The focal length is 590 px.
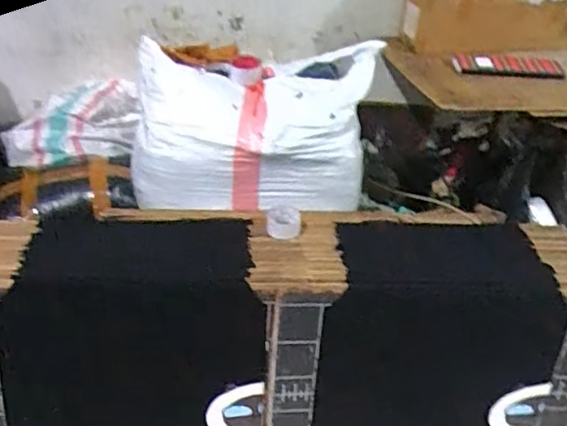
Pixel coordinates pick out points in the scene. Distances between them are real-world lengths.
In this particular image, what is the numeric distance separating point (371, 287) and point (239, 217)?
1.235 feet

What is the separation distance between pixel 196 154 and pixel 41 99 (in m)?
1.08

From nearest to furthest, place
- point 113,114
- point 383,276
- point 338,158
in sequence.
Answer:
point 383,276 < point 338,158 < point 113,114

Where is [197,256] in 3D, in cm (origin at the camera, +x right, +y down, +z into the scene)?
(-19.9, 10.1, 135.9)

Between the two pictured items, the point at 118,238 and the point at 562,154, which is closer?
the point at 118,238

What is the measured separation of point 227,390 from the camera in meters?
1.42

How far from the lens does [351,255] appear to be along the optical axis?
1.42 m

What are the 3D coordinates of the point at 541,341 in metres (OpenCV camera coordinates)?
(0.637, 0.318, 1.446)

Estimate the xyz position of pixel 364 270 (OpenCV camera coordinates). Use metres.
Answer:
(0.191, 0.135, 1.384)

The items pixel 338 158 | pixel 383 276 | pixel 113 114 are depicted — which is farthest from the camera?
pixel 113 114

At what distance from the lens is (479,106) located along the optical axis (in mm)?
1667

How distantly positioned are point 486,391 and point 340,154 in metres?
0.71

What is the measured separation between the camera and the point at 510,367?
147.7 centimetres

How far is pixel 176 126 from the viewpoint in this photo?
1.40 metres

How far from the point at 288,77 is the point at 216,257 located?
1.759 feet

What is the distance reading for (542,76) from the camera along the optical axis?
1.84 m

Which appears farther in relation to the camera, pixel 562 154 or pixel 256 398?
pixel 562 154

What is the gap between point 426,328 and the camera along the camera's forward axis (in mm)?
1390

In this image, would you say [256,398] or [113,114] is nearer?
[256,398]

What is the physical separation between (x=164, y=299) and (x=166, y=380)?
0.706 ft

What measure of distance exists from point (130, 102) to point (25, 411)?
0.97 meters

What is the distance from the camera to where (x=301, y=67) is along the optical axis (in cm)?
156.8

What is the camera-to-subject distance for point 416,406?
149.2 centimetres
